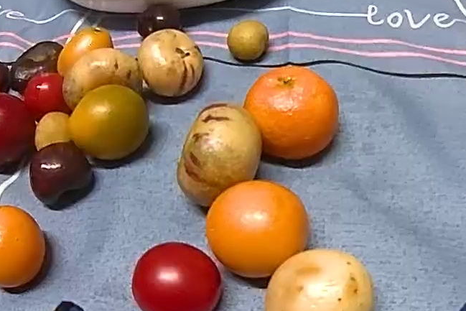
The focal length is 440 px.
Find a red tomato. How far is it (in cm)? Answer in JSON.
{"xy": [174, 278], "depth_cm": 15.1}
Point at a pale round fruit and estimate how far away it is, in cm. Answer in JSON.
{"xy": [318, 297], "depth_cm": 13.5}
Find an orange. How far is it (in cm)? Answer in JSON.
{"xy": [258, 223], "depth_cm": 15.8}
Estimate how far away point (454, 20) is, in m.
0.296
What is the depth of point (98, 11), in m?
0.335
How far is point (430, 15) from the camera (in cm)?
30.4
